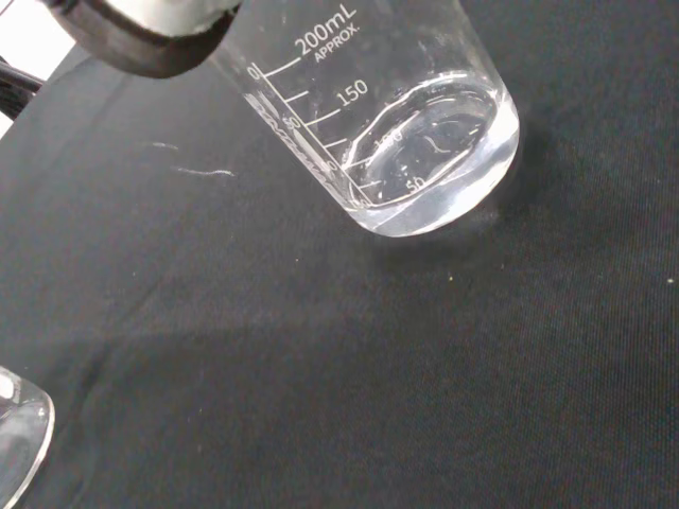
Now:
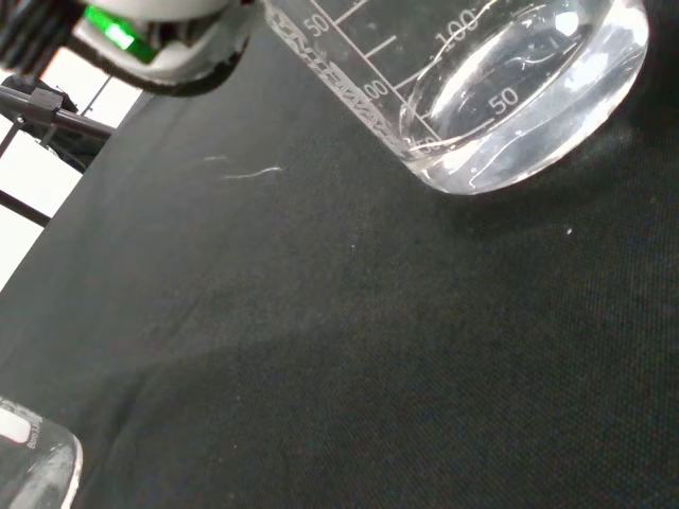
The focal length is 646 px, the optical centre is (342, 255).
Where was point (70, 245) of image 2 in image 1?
[6, 203]
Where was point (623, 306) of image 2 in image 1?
[477, 337]
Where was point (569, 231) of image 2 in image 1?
[451, 278]
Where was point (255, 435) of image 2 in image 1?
[217, 402]
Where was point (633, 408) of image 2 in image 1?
[475, 403]
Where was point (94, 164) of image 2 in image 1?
[23, 117]
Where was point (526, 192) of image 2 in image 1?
[427, 242]
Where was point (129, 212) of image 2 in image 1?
[73, 182]
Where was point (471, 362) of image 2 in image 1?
[381, 363]
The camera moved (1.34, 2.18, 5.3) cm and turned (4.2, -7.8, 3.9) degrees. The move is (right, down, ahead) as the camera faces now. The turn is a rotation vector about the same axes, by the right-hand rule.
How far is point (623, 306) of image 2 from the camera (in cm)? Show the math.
In image 1: (477, 337)
Lens distortion: small
Without the rotation = (477, 337) rotated by (-4.2, 7.8, -3.9) degrees = (582, 377)
Shift in y = 377 - 306 = 71 px
Pixels from centre = 377 - 255 = 122 px
Depth = (focal length * move down - pixels from centre * move ahead) / shift = (646 * 2.18 - 122 * 5.3) / 71 = (1408.28 - 646.6) / 71 = 761.68 / 71 = 10.7 cm
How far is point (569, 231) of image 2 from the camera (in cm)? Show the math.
In image 1: (451, 278)
Lens distortion: small
Without the rotation = (451, 278) rotated by (-4.2, 7.8, -3.9) degrees = (548, 316)
Shift in y = 316 - 231 = 85 px
Pixels from centre = 316 - 255 = 61 px
Depth = (focal length * move down - pixels from centre * move ahead) / shift = (646 * 2.18 - 61 * 5.3) / 85 = (1408.28 - 323.3) / 85 = 1084.98 / 85 = 12.8 cm
